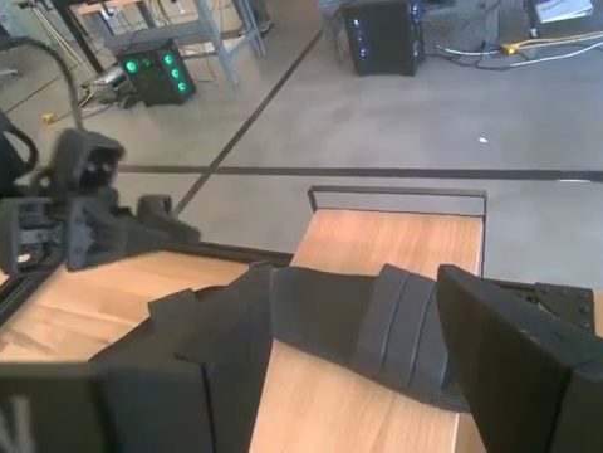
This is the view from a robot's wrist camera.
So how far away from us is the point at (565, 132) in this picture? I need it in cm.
193.3cm
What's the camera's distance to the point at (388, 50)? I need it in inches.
109.7in
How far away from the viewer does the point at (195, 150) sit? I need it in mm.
2946mm
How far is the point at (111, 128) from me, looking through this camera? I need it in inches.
144.6in
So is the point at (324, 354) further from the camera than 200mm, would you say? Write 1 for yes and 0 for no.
1
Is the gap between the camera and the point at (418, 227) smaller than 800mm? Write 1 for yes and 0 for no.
1
